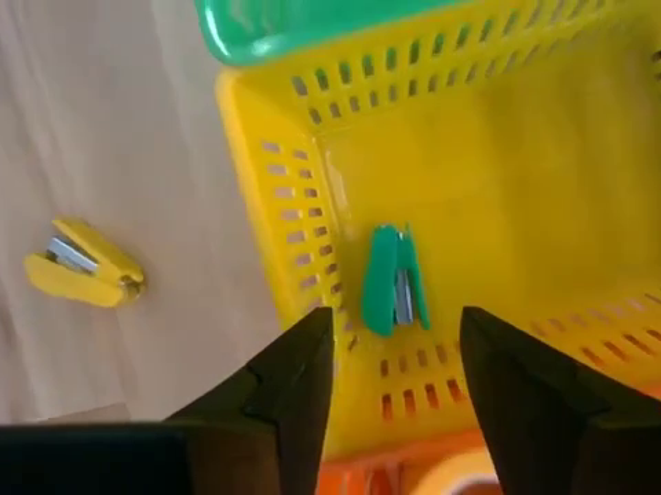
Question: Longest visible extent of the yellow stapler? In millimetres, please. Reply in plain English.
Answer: End to end, the yellow stapler spans about 37 millimetres.

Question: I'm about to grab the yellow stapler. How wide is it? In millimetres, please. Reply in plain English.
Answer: The yellow stapler measures 25 millimetres across.

